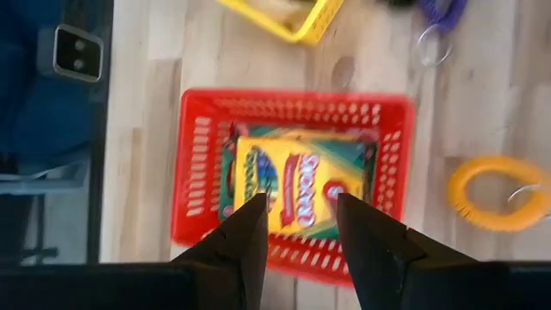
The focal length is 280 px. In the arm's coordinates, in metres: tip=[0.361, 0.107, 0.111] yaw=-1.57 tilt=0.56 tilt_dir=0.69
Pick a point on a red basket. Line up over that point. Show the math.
Red basket: at (305, 257)
Spot straight below the gripper: (350, 187)
Offset right in the picture ~ -0.026 m
Offset up in the picture ~ -0.046 m
Picture right, in the arm's axes = (cos(yaw), sin(yaw)) = (cos(-1.57), sin(-1.57)) = (0.001, -1.000)
Picture up, in the arm's axes = (-sin(yaw), cos(yaw)) = (1.000, 0.001)
Move = offset right * picture right + offset up * picture up = -0.026 * (0.001, -1.000) + (-0.046) * (1.000, 0.001) = (-0.046, 0.026) m
Goal = tip + move = (0.361, 0.107) + (-0.046, 0.026) = (0.315, 0.133) m
Distance to move = sqrt((-0.046)**2 + 0.026**2) = 0.053 m
Already lined up (within 0.02 m)? 0.053 >= 0.02, so no
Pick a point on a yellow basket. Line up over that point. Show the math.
Yellow basket: at (308, 34)
Spot straight below the gripper: (350, 187)
Offset right in the picture ~ -0.019 m
Offset up in the picture ~ 0.102 m
Picture right, in the arm's axes = (cos(yaw), sin(yaw)) = (cos(-1.57), sin(-1.57)) = (0.001, -1.000)
Picture up, in the arm's axes = (-sin(yaw), cos(yaw)) = (1.000, 0.001)
Move = offset right * picture right + offset up * picture up = -0.019 * (0.001, -1.000) + 0.102 * (1.000, 0.001) = (0.102, 0.019) m
Goal = tip + move = (0.361, 0.107) + (0.102, 0.019) = (0.463, 0.126) m
Distance to move = sqrt(0.102**2 + 0.019**2) = 0.104 m
Already lined up (within 0.02 m)? 0.104 >= 0.02, so no
